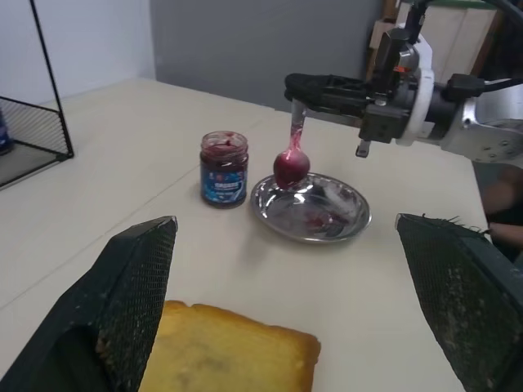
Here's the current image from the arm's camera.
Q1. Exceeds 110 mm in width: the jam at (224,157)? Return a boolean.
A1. false

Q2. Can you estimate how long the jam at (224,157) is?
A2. 87 mm

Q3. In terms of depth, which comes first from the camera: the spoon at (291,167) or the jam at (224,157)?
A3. the spoon

